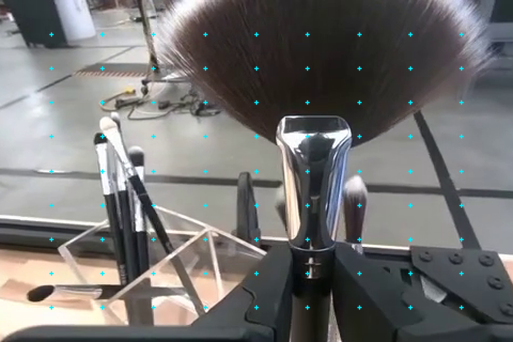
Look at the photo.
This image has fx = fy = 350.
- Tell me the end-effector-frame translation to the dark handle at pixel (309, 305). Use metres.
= left by 0.002, then down by 0.007, then back by 0.016
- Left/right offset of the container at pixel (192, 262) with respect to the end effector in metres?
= left by 0.057
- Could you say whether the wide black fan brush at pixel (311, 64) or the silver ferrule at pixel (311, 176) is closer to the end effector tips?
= silver ferrule
